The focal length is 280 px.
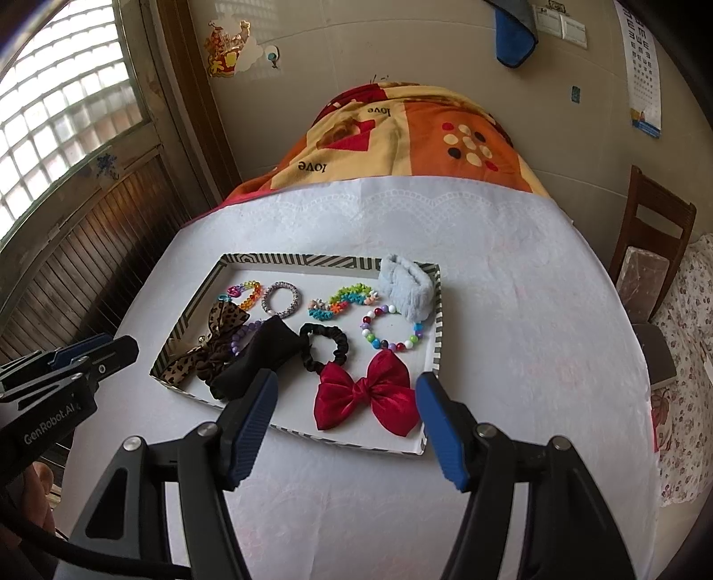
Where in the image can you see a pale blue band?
[408,286]

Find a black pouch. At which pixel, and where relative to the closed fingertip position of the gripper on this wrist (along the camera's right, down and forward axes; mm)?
(263, 357), offset (-84, 18, 141)

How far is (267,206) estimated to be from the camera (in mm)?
453

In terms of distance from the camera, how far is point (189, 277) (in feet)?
1.432

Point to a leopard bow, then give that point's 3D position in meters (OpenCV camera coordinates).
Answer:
(210, 348), at (-0.170, 0.056, 0.314)

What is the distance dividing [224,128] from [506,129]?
0.807 meters

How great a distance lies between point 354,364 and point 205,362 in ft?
0.565

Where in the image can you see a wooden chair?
[655,241]

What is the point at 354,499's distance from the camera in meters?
0.202

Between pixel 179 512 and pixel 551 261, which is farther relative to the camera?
pixel 551 261

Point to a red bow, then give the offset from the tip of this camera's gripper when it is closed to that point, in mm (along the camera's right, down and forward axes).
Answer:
[366, 391], offset (20, 46, 121)

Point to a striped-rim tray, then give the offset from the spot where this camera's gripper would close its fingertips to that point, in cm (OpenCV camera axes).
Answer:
[312, 259], offset (-4.5, -9.9, 24.1)

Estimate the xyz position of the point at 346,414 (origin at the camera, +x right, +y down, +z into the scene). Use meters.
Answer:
(0.002, 0.105, 0.248)

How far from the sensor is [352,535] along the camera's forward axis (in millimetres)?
178

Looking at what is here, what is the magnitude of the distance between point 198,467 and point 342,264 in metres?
0.324

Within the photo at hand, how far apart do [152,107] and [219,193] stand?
0.367 metres

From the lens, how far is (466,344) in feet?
0.949

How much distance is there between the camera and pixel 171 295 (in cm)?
41.6

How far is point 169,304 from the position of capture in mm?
404

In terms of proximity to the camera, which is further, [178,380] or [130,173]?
[130,173]

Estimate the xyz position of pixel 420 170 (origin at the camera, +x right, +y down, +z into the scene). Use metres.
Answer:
(0.129, -0.226, 0.410)

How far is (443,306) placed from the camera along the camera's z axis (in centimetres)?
32.7

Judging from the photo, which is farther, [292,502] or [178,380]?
[178,380]
